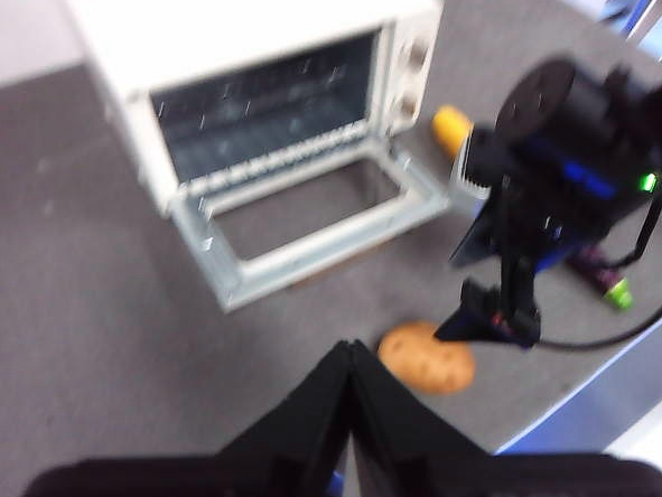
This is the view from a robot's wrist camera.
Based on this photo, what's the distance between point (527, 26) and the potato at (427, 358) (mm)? 676 millimetres
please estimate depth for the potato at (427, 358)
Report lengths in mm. 493 millimetres
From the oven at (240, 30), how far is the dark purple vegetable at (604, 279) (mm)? 469 millimetres
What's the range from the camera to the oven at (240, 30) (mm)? 498 millimetres
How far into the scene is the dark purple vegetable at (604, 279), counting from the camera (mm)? 564 millimetres
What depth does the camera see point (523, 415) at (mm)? 498 millimetres
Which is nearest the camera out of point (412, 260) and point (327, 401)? point (327, 401)
